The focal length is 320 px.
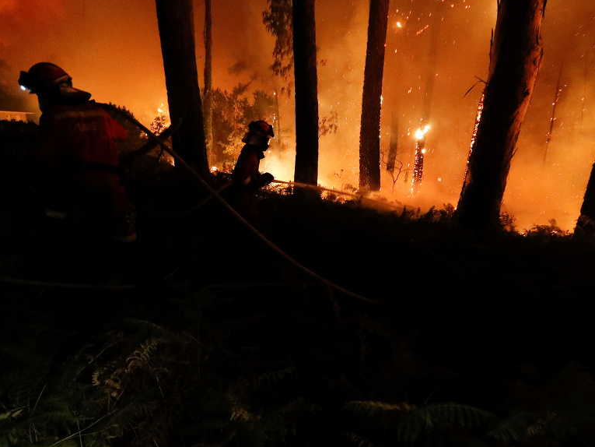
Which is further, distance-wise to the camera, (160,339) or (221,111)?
(221,111)

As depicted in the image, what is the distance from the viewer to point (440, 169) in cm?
3337

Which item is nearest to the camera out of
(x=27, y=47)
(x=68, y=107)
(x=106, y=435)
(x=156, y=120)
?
(x=106, y=435)

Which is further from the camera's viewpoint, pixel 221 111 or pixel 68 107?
pixel 221 111

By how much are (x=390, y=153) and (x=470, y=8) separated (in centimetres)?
1476

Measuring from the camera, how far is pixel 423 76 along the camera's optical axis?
31.9 meters

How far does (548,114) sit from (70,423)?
36141mm

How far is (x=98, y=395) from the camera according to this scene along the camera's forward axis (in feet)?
6.02

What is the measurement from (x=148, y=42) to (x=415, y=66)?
30647 mm

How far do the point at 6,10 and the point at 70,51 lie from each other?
6.19m

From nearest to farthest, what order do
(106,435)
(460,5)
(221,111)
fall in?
(106,435) → (221,111) → (460,5)

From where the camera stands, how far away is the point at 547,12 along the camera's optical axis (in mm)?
25417

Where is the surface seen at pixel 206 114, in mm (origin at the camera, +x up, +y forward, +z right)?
(6896, 20087, -5769)

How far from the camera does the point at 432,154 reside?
32975 mm

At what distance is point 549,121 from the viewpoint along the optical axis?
27.6 meters

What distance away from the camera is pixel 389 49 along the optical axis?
32.9 metres

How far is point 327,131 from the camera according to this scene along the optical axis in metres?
30.6

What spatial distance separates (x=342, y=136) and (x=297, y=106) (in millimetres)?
30153

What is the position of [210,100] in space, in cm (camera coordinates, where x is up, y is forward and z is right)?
(793, 2034, -559)

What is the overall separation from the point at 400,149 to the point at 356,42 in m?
12.0

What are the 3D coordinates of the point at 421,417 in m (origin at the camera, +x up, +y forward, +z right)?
(-0.95, 1.55, 0.61)

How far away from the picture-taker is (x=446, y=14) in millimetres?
29990

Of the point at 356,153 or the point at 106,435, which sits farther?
the point at 356,153
